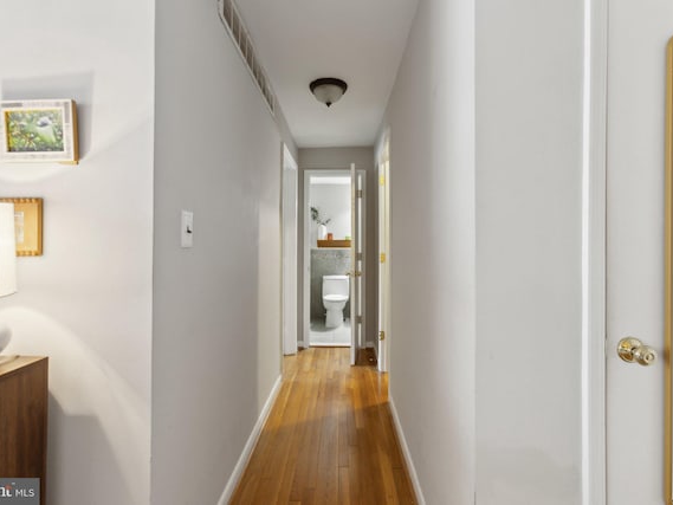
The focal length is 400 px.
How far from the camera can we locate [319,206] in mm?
7007

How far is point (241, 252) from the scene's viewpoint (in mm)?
2202

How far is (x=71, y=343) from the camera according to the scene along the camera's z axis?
1219 millimetres

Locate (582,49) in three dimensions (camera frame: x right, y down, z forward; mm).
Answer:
(696, -576, 1128)

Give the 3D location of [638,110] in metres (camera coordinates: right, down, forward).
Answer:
(0.83, -0.39, 1.09)

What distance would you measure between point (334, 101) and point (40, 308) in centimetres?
241

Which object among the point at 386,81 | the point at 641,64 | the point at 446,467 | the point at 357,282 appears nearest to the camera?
the point at 641,64

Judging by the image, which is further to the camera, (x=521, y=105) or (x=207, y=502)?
(x=207, y=502)

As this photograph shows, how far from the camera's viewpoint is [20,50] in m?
1.24

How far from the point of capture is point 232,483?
2001mm

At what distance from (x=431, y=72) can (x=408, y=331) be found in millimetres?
1376

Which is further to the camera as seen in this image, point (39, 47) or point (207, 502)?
point (207, 502)

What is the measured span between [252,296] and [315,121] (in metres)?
2.09

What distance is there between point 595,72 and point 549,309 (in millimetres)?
670

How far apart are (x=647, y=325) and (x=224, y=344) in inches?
63.7

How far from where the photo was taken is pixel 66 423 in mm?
1210

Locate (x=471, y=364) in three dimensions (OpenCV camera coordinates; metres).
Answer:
(0.39, 0.33, 1.17)

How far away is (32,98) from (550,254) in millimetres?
1622

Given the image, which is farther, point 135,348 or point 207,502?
point 207,502

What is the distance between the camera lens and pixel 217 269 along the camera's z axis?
1.77 meters

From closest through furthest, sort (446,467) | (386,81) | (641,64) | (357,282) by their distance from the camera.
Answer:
(641,64)
(446,467)
(386,81)
(357,282)

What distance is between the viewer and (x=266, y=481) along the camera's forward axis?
2118mm

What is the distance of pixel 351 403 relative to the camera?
320cm
